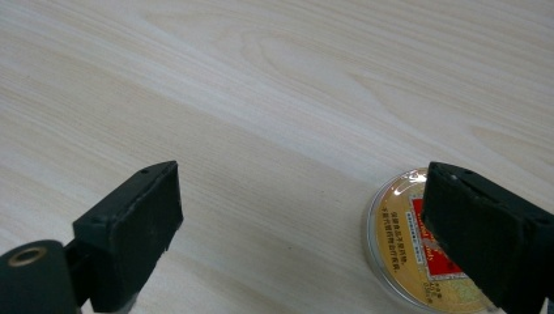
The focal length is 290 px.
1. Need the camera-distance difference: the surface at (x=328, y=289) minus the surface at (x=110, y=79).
-0.039 meters
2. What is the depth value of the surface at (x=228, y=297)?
0.148 meters
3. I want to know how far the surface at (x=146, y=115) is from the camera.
0.182 meters
